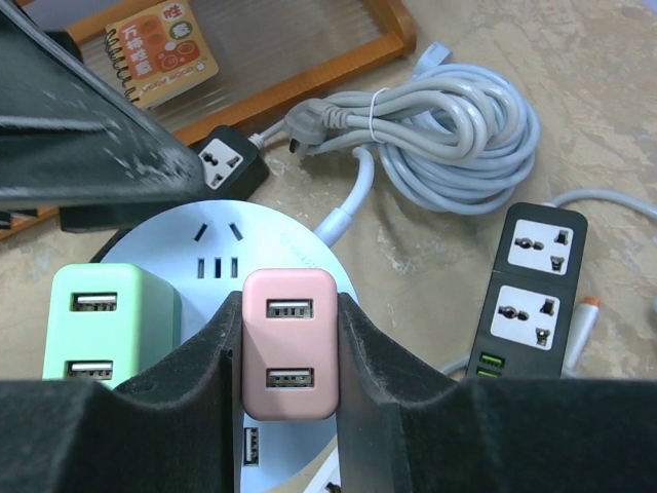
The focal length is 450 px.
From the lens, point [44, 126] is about 5.1 inches away.
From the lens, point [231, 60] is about 16.1 inches away.
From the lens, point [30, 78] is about 5.2 inches away.
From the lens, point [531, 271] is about 11.3 inches away.
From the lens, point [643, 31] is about 15.0 inches away.
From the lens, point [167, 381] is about 2.9 inches away.
